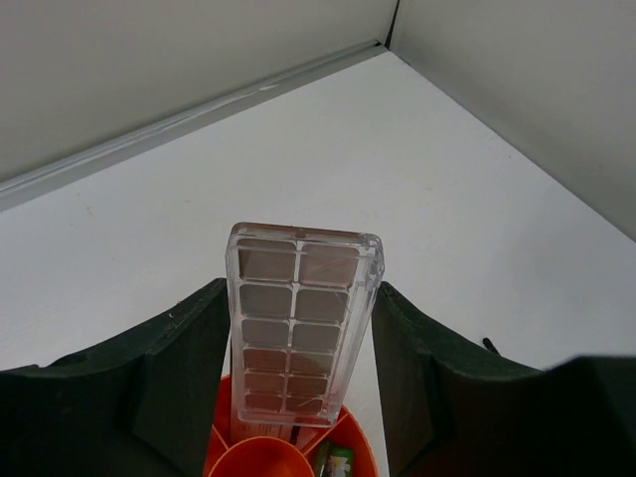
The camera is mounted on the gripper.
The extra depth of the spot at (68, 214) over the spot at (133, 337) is 0.319 metres.
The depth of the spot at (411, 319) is 0.102 metres.
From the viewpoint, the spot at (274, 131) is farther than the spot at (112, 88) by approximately 0.071 metres.
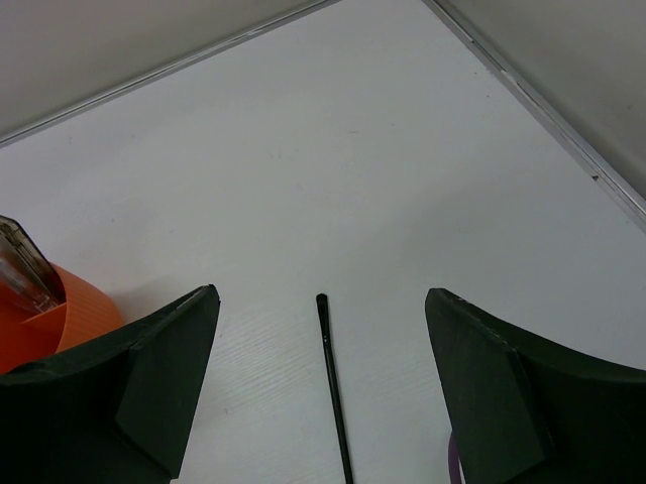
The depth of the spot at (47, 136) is 0.566 metres.
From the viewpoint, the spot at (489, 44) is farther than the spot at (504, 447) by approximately 0.418 metres.
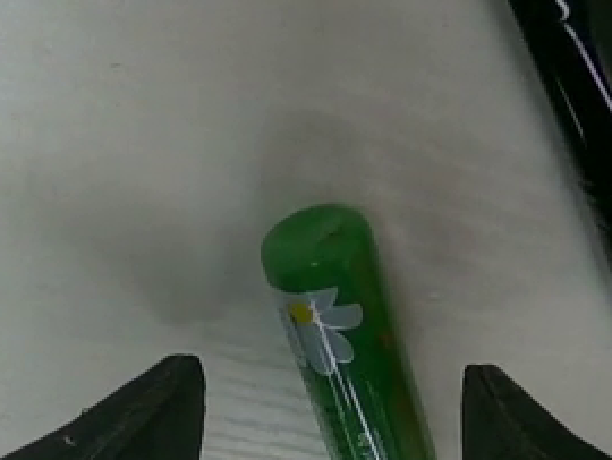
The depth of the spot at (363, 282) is 0.137 metres.
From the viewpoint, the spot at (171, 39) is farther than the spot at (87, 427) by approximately 0.021 metres.
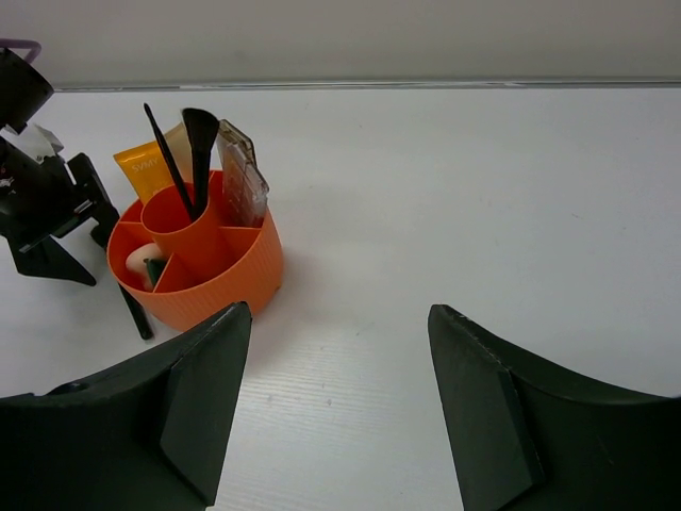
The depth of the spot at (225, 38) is 0.686 metres.
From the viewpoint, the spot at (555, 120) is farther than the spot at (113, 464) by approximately 0.475 metres.
